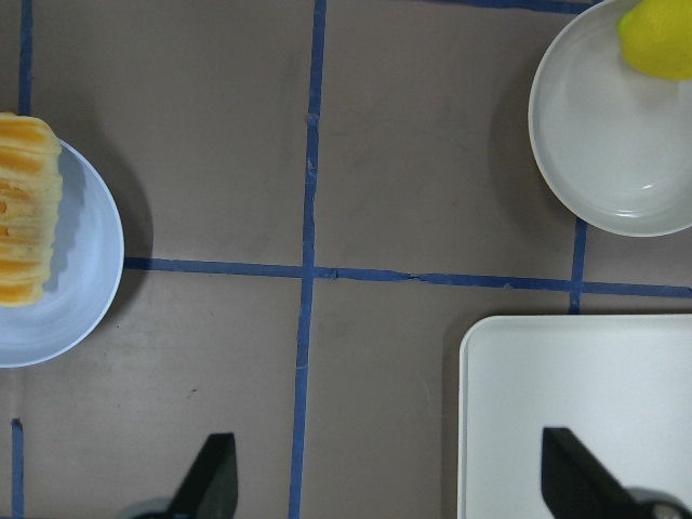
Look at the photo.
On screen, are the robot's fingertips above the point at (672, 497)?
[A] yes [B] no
[A]
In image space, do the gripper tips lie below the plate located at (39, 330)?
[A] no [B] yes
[B]
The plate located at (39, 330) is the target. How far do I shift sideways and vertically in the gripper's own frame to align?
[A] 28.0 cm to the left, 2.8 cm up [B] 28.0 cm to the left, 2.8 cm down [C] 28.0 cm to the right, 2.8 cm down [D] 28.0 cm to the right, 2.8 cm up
[B]
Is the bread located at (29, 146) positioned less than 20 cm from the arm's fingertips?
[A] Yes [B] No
[B]
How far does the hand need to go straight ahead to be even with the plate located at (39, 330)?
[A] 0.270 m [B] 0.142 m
[A]
